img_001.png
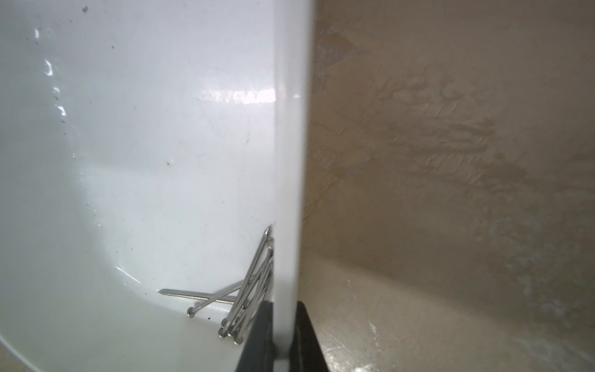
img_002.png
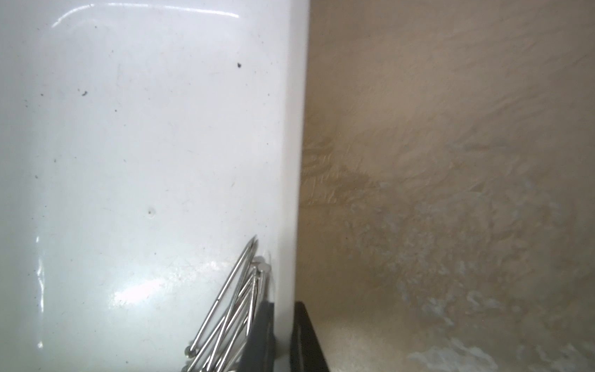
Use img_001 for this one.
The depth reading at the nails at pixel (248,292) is 152 millimeters.
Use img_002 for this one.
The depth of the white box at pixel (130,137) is 141 millimeters.
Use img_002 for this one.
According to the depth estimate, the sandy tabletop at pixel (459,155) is 123 millimeters from the camera.
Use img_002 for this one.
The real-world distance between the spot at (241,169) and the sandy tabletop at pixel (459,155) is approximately 116 millimeters.
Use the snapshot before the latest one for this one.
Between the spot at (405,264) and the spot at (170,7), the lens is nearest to the spot at (170,7).
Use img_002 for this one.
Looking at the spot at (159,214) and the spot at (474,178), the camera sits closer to the spot at (474,178).
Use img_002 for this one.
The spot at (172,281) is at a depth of 138 millimeters.
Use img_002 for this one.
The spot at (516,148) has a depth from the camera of 116 millimeters.
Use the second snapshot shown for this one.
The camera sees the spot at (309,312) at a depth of 135 millimeters.
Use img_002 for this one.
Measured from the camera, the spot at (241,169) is 141 millimeters away.
